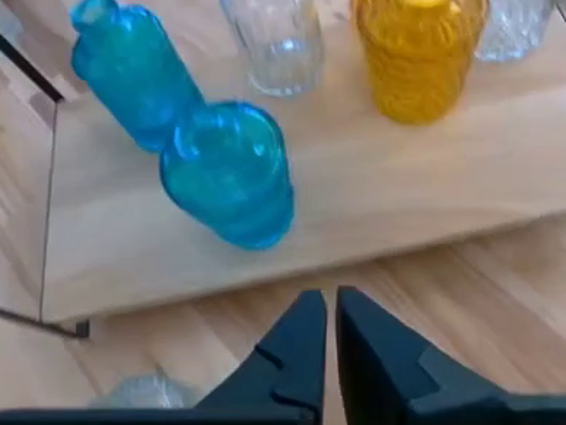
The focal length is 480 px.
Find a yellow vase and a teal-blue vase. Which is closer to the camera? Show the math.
Yellow vase: at (422, 13), depth ≈ 24.7 cm
Teal-blue vase: at (130, 66), depth ≈ 29.0 cm
Comparison: 24.7 < 29.0
Answer: yellow vase
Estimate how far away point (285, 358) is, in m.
0.071
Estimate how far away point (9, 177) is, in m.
0.450
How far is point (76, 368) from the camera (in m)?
0.358
